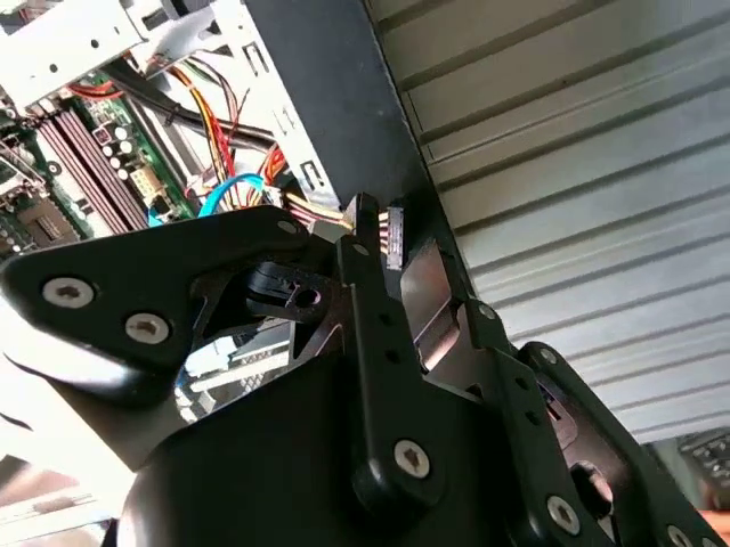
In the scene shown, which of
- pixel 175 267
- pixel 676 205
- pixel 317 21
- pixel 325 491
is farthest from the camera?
pixel 676 205

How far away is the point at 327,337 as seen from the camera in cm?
9.6

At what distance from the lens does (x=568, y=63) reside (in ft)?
0.992

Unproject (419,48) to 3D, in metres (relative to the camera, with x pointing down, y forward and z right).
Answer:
(-0.151, 0.304, 0.038)

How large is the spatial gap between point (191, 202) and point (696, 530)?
35.1 cm

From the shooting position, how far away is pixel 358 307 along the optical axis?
9.0 cm

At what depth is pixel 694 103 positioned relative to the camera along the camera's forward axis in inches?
12.17

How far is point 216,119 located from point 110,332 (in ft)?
0.770

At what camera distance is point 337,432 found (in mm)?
71

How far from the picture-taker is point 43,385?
6.2cm

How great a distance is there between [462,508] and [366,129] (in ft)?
0.415

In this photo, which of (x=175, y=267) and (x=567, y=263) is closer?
(x=175, y=267)

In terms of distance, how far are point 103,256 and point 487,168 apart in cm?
30.9

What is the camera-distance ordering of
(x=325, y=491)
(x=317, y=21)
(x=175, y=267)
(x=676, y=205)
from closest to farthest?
(x=325, y=491), (x=175, y=267), (x=317, y=21), (x=676, y=205)

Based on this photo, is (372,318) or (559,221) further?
(559,221)

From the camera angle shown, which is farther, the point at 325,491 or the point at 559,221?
the point at 559,221

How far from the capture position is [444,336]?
0.411 ft

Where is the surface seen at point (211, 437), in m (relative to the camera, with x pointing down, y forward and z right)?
(0.022, 0.060, -0.020)

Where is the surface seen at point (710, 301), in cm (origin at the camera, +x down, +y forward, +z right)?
(2.6, 38.5, 29.9)

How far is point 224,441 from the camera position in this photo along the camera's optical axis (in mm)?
61

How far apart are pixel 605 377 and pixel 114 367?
0.464m

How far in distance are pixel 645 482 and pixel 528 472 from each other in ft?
0.111

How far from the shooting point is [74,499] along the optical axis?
287 millimetres
